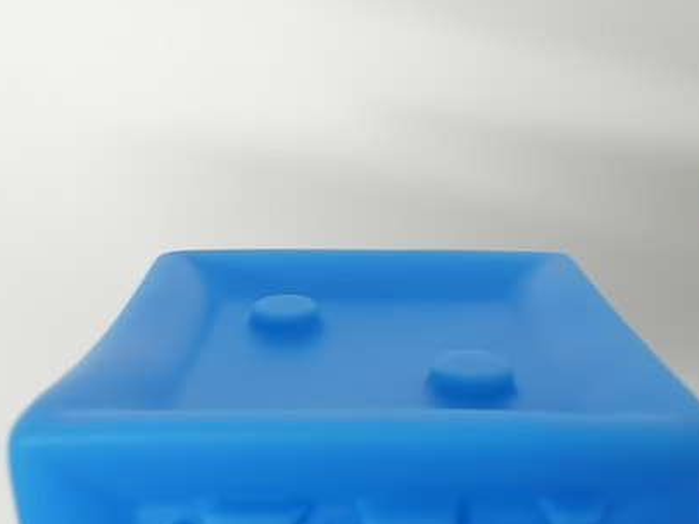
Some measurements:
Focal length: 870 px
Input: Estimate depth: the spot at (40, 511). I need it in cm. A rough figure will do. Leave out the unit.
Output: 7
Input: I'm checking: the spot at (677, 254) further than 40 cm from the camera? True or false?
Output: False
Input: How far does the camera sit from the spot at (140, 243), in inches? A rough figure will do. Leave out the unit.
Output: 11
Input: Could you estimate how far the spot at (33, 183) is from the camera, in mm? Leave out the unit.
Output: 275
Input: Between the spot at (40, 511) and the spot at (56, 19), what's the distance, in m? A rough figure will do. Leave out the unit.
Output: 0.22
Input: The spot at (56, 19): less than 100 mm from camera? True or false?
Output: False
